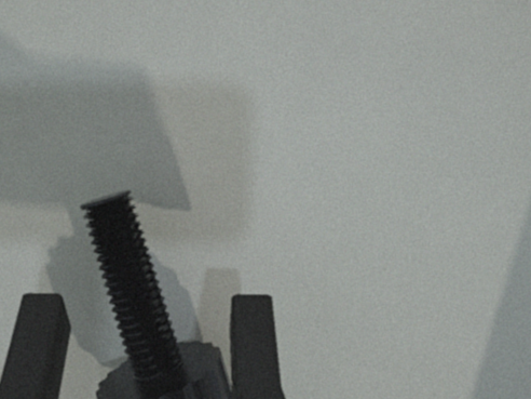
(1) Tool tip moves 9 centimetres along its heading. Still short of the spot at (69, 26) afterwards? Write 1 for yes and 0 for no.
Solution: 0
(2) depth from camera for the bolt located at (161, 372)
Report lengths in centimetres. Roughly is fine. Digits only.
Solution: 12
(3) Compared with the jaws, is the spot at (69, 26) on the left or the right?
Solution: left
